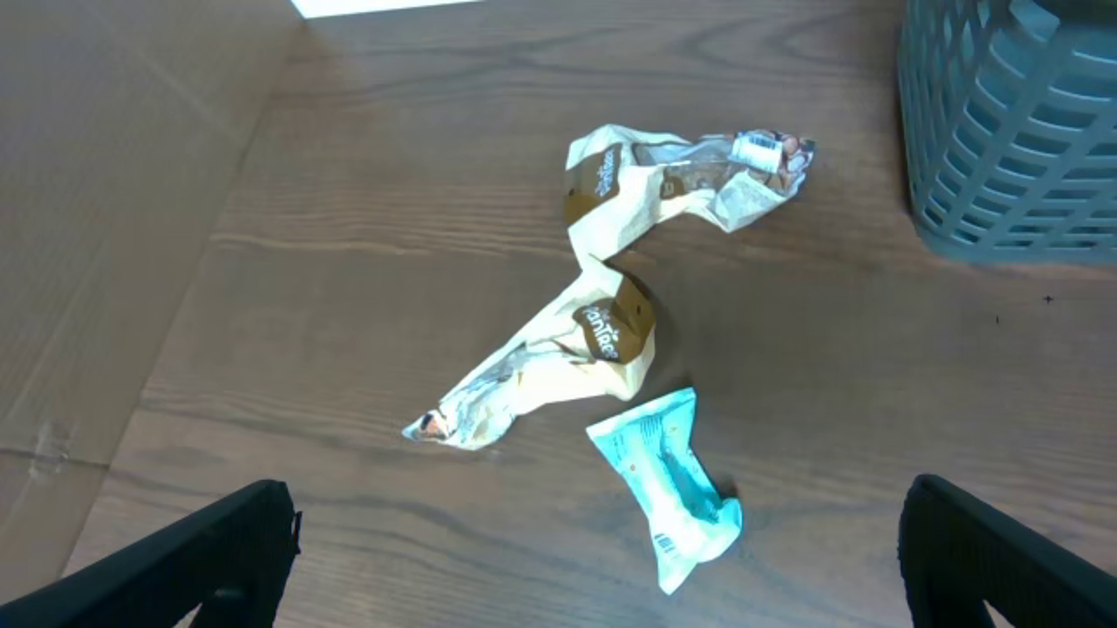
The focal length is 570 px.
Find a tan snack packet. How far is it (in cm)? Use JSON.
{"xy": [580, 354], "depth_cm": 43.3}
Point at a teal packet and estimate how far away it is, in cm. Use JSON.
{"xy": [641, 438], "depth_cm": 39.7}
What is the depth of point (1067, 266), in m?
0.414
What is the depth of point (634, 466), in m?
0.392
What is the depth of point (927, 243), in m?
0.439
